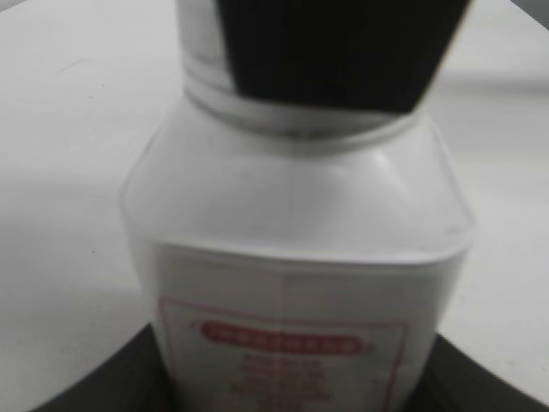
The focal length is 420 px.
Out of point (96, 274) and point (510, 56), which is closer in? Point (96, 274) is the nearer one.
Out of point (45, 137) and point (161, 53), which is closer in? Point (45, 137) is the nearer one.
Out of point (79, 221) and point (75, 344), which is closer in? Point (75, 344) is the nearer one.
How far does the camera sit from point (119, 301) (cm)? It's roughly 17.0 centimetres from the lens.
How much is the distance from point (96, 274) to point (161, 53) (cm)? Best guess: 21.6 centimetres.
